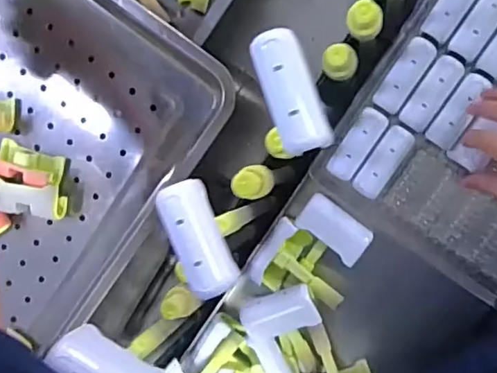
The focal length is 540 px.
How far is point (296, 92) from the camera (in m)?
0.325
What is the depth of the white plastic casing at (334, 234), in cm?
56.9
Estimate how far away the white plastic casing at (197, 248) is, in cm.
34.7
